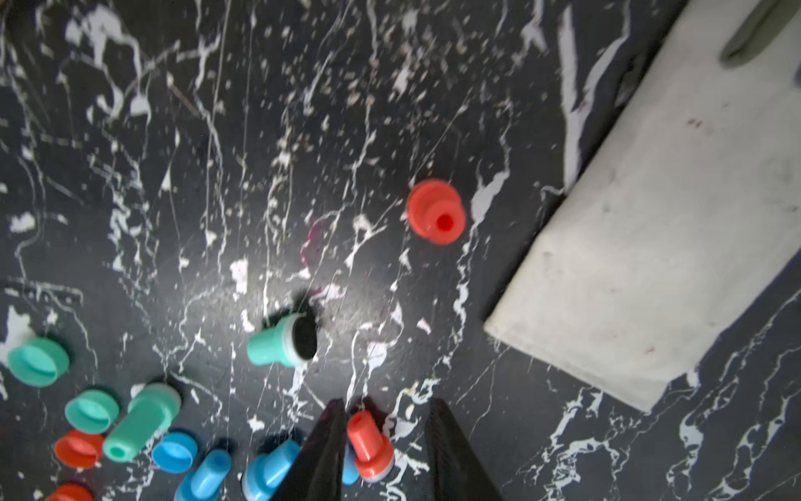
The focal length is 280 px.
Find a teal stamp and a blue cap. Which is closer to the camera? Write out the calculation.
Teal stamp: at (281, 340), depth ≈ 14.5 cm
Blue cap: at (173, 450), depth ≈ 19.6 cm
Depths: 14.5 < 19.6
Closer to the camera: teal stamp
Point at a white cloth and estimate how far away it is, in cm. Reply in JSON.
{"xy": [651, 239], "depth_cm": 15.2}
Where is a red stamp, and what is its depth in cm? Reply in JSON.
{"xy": [368, 442], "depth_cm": 17.7}
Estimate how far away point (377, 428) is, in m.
0.185
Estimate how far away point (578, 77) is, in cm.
13.4
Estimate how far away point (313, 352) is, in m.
0.157
